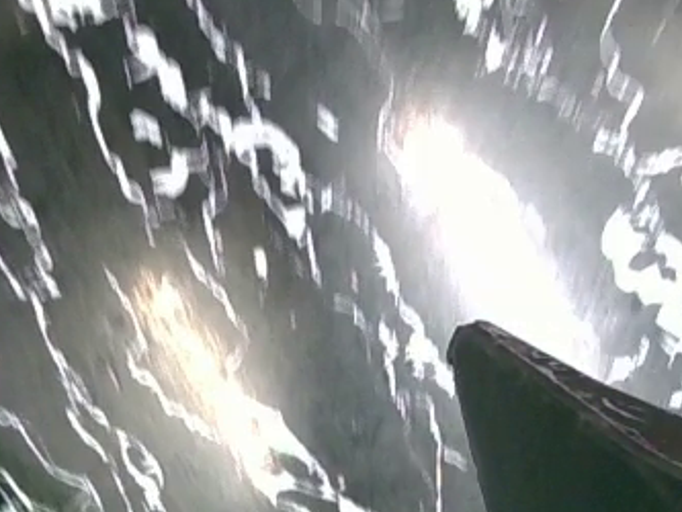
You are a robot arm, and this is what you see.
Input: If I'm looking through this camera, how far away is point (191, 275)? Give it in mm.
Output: That's 310 millimeters.
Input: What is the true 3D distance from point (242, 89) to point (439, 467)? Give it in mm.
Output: I get 170 millimeters.
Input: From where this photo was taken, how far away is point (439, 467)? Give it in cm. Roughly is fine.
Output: Somewhere near 33 centimeters.
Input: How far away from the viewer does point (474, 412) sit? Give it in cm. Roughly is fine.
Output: I'd estimate 14 centimeters.
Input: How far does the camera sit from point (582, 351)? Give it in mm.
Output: Roughly 327 millimeters.
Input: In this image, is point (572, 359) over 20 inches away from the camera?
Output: No.
